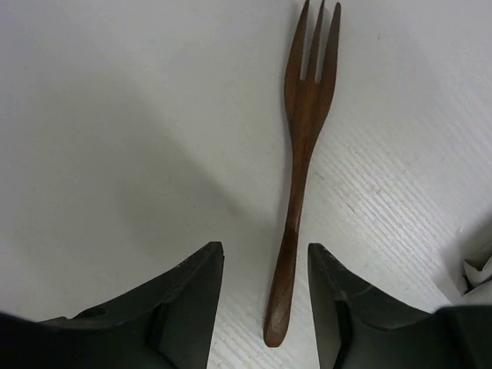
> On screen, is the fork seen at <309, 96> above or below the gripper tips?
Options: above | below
above
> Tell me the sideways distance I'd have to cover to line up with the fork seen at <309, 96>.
18 mm to the right.
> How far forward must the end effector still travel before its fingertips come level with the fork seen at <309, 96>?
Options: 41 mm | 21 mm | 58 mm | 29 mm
58 mm
